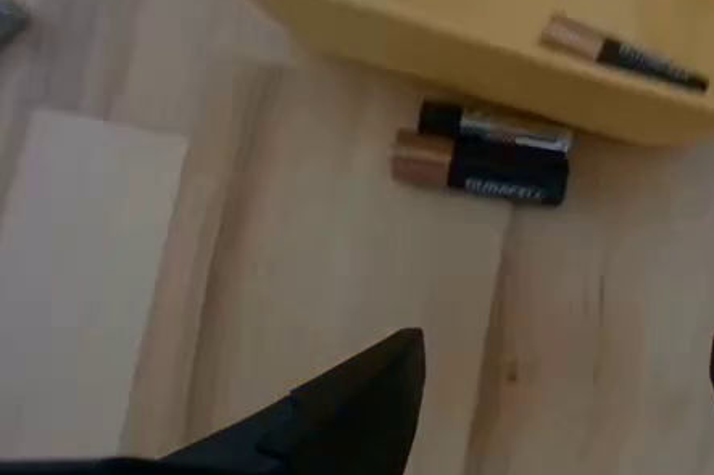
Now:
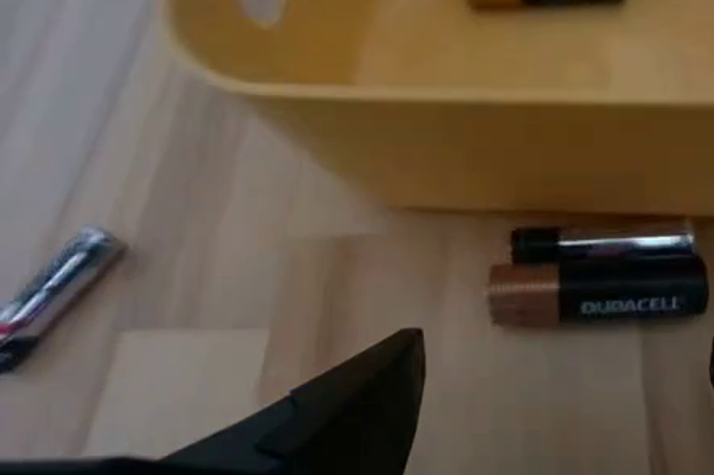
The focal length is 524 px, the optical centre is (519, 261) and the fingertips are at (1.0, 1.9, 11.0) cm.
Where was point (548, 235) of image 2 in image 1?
[453, 115]
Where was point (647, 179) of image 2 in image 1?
[545, 97]
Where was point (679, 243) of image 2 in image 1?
[557, 149]
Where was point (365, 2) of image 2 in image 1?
out of view
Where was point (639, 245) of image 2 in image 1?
[524, 142]
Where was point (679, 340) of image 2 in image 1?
[541, 221]
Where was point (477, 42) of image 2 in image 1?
out of view
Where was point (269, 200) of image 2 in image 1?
[192, 7]
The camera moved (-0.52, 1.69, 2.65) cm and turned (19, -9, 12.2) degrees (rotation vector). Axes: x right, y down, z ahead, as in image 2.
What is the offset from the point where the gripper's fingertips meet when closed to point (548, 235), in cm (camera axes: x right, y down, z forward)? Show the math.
Match in image 1: (453, 115)
Lens distortion: small
With the camera's turn undone = (453, 115) rotated by (-19, 9, -12.2) degrees = (527, 300)
Disparity in y = 300 - 235 = 65 px
Pixels from centre = 300 - 261 = 39 px
Depth = (focal length · move down - pixels from centre · move ahead) / disparity = (524 · 1.69 - 39 · 2.65) / 65 = (885.56 - 103.35) / 65 = 782.21 / 65 = 12.0 cm
Right of the camera = (x - centre x) · depth / focal length = (548 - 519) · 12.0 / 524 = 0.7 cm
Down from the camera = (y - centre y) · depth / focal length = (235 - 261) · 12.0 / 524 = -0.6 cm
Offset = (right, down, depth) - fingertips = (0.7, -0.6, 12.0) - (1.0, 1.9, 11.0) = (-0.3, -2.5, 1.0) cm
Would closing now pinch that exact spot? no
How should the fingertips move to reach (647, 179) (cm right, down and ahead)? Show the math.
Match in image 1: (545, 97)
Lens distortion: small
With the camera's turn undone = (545, 97) rotated by (-19, 9, -12.2) degrees = (609, 263)
Disparity in y = 263 - 179 = 84 px
Pixels from centre = 263 - 261 = 2 px
Depth = (focal length · move down - pixels from centre · move ahead) / disparity = (524 · 1.69 - 2 · 2.65) / 84 = (885.56 - 5.3) / 84 = 880.26 / 84 = 10.5 cm
Right of the camera = (x - centre x) · depth / focal length = (647 - 519) · 10.5 / 524 = 2.6 cm
Down from the camera = (y - centre y) · depth / focal length = (179 - 261) · 10.5 / 524 = -1.6 cm
Offset = (right, down, depth) - fingertips = (2.6, -1.6, 10.5) - (1.0, 1.9, 11.0) = (1.6, -3.5, -0.5) cm
Would closing now pinch that exact spot? no
